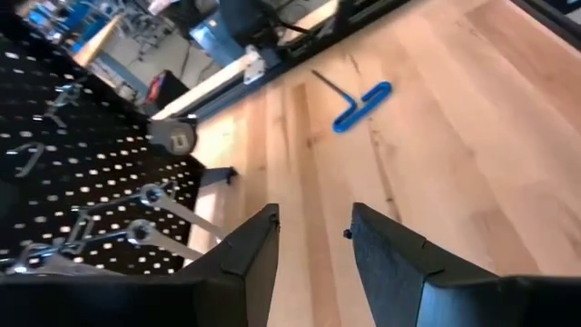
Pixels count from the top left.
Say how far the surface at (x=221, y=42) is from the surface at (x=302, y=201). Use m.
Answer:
That's roughly 2.387m.
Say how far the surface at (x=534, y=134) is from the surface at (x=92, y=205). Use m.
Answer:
That's roughly 0.490m.
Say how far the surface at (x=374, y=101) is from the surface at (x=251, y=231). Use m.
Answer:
That's roughly 0.391m.
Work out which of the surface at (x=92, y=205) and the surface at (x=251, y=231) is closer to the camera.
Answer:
The surface at (x=251, y=231), by the look of it.
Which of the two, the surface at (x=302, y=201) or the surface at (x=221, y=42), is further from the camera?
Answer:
I think the surface at (x=221, y=42).
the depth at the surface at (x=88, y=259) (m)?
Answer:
Its depth is about 0.324m.
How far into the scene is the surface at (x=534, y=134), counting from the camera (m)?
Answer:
0.293m or so.
